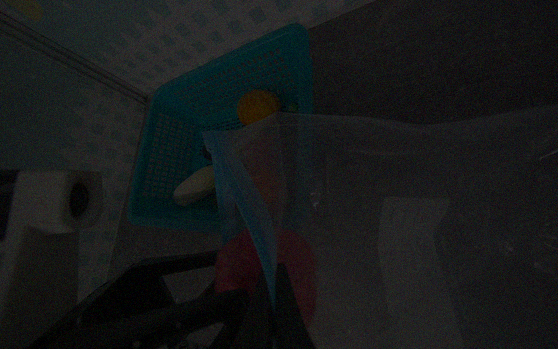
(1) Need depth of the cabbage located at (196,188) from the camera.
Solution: Roughly 37.0cm.
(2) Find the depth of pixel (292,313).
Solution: Roughly 6.5cm.
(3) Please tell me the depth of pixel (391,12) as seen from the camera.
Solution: Roughly 31.2cm.
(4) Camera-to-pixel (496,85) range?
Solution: Roughly 22.9cm.
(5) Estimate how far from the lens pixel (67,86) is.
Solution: Roughly 55.2cm.
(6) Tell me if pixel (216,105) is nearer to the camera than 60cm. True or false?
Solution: True.
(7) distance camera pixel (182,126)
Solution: Roughly 44.9cm.
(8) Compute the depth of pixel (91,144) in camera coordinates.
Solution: Roughly 59.1cm.
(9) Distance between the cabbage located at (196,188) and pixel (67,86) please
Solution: Roughly 53.7cm.
